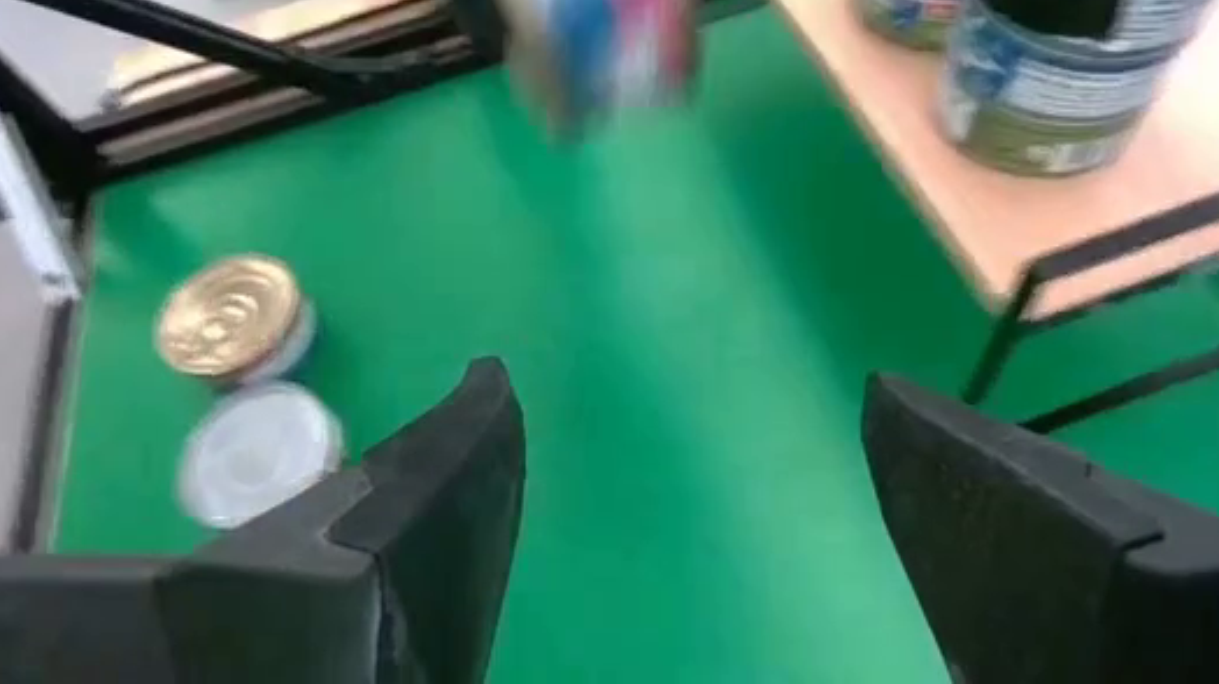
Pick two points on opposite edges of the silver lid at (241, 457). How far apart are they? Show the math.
True size ≈ 8.7 cm
Edge pixels: (181, 489), (327, 412)
Apparent size = √((327 - 181)² + (489 - 412)²) = 165 px
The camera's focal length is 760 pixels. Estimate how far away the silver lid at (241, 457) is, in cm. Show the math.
Distance = focal length · true size / apparent size = 760 · 8.7 / 165 = 40.1 cm
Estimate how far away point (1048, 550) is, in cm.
6.9
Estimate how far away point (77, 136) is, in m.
0.58
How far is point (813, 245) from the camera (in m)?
0.49
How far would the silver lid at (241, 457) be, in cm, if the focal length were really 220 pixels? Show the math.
Distance = focal length · true size / apparent size = 220 · 8.7 / 165 = 11.6 cm
